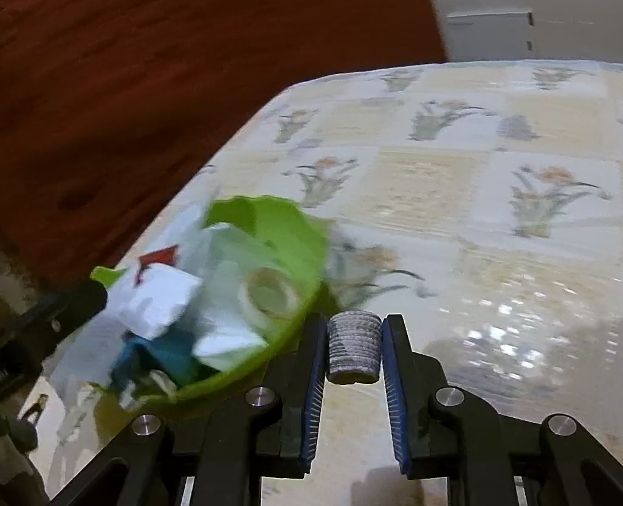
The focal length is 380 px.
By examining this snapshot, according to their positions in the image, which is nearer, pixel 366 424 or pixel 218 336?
pixel 366 424

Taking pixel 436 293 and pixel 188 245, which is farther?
pixel 188 245

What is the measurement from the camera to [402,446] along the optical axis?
0.230 feet

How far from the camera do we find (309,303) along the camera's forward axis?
19.7 cm

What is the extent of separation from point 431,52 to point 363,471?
64.69 inches

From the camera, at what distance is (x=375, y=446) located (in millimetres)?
170

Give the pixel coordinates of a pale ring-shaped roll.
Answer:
[271, 292]

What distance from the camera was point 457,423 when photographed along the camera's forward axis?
0.223 ft

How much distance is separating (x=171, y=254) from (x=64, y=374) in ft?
0.410

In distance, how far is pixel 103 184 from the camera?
0.559 meters

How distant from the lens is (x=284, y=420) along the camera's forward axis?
0.246 ft

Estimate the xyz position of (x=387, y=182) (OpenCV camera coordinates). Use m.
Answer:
(0.062, -0.058, 0.300)

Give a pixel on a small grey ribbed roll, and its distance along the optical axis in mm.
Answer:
[354, 345], 110 mm

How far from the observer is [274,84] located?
794 millimetres

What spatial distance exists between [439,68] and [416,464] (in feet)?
1.504

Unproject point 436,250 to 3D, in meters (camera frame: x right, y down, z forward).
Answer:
(0.081, -0.001, 0.233)

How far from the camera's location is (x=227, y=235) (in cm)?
24.4

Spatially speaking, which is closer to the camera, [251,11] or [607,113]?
[607,113]

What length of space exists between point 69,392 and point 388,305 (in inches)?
8.78
